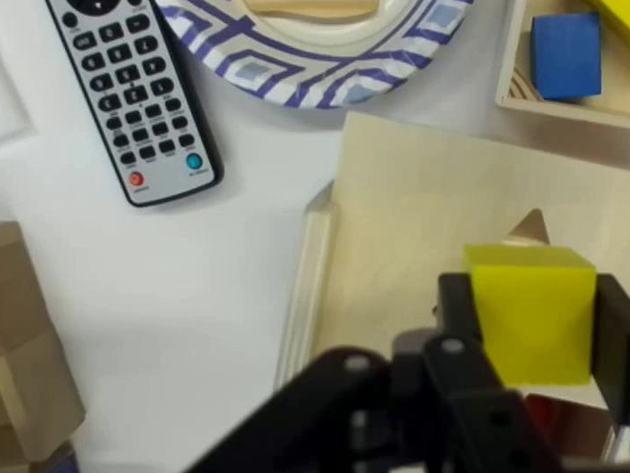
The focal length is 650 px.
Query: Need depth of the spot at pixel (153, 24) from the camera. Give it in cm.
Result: 31 cm
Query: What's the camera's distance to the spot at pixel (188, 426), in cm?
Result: 39 cm
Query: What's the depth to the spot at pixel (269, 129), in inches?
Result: 13 in
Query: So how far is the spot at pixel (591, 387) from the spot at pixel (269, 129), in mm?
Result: 200 mm
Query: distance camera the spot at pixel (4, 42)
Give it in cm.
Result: 35 cm
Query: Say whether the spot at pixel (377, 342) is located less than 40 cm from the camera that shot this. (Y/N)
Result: Y
